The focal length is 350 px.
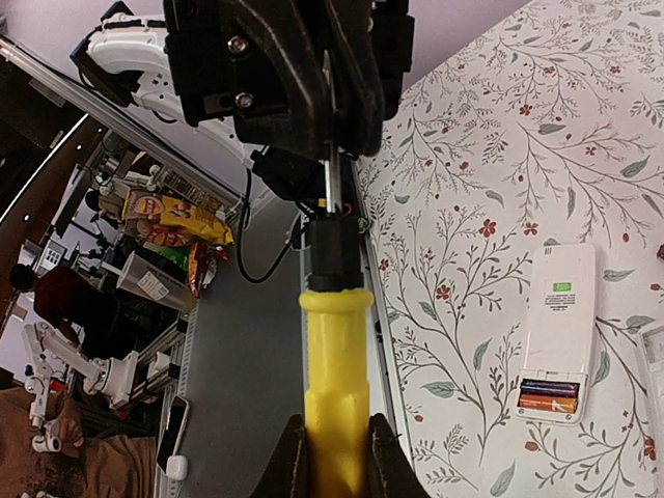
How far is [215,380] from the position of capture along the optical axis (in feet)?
1.769

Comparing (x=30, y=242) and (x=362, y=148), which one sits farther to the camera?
(x=30, y=242)

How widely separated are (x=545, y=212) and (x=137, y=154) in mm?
865

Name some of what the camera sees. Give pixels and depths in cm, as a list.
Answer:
- white remote (560,312): 22.1 cm
- screwdriver (334,353): 8.1 cm

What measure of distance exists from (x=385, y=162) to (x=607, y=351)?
1.262 ft

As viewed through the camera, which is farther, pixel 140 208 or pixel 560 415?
pixel 140 208

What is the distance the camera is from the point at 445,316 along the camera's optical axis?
0.314 m

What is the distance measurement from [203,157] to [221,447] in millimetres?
560

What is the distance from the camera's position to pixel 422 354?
0.311 meters

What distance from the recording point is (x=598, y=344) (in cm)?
20.2

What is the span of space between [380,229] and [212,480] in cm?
43.4

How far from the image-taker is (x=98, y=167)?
2.479ft

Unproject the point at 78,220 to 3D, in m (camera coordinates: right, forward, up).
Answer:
(-2.509, 2.851, 0.264)

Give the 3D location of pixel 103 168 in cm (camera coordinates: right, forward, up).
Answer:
(-59.9, 77.1, 20.4)

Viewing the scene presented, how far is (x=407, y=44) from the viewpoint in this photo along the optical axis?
13.3 cm

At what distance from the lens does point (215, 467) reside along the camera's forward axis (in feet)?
1.411

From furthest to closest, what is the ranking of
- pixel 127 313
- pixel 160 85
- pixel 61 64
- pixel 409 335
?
pixel 127 313, pixel 61 64, pixel 160 85, pixel 409 335

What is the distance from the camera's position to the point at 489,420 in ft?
0.772
